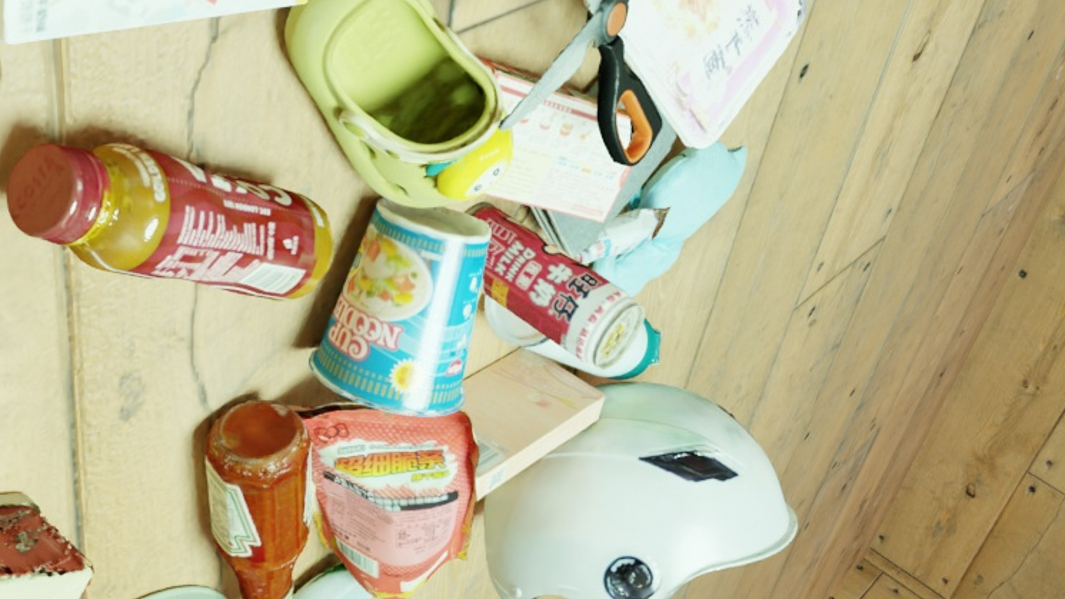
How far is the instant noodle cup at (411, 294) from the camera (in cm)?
78.7
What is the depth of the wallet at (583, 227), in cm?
93.7
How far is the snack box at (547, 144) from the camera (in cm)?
83.9
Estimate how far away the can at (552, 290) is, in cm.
86.1
